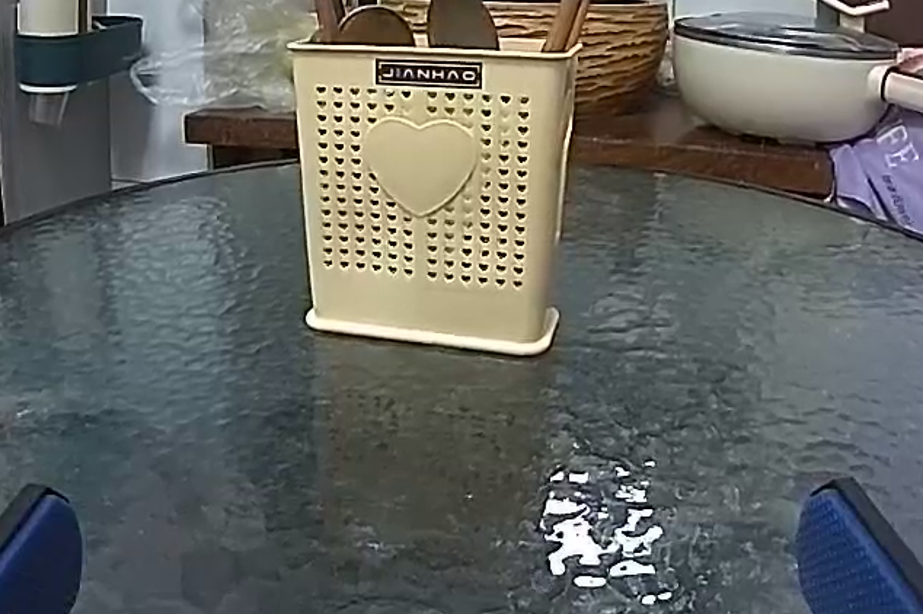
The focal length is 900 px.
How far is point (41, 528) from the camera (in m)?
0.10
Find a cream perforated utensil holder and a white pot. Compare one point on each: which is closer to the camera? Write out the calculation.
Cream perforated utensil holder: at (434, 188), depth ≈ 45.1 cm
White pot: at (781, 83), depth ≈ 92.3 cm
Compare the depths: 45.1 < 92.3
Closer: cream perforated utensil holder
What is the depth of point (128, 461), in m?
0.36
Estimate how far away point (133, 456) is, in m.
0.36
